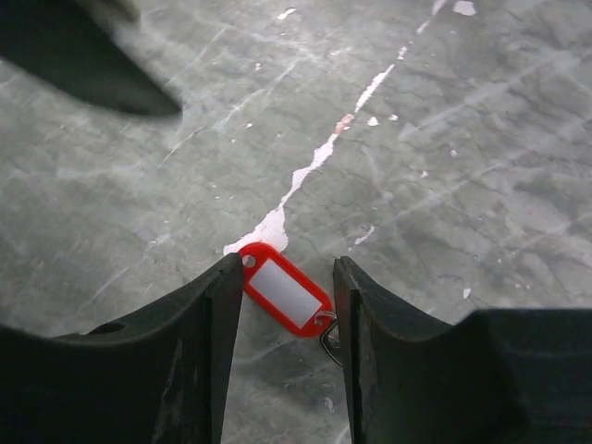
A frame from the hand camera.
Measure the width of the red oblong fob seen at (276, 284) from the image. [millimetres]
That'd be about 22 millimetres.
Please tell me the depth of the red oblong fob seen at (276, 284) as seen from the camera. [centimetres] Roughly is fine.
I'd say 15 centimetres.
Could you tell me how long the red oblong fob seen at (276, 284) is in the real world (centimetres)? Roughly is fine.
Approximately 5 centimetres.
